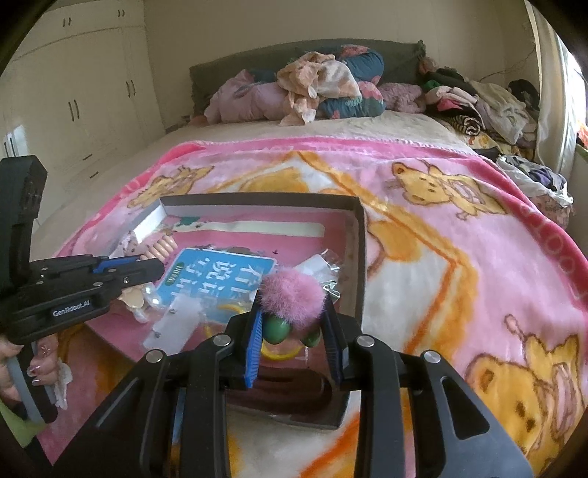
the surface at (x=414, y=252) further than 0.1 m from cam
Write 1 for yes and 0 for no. 1
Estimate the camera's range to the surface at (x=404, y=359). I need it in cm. roughly 6.9 cm
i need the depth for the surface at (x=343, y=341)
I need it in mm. roughly 78 mm
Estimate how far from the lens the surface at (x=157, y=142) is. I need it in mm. roughly 1236 mm
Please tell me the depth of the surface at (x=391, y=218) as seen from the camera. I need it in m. roughly 0.269 m
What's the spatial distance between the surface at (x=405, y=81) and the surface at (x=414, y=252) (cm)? roughly 178.2 cm
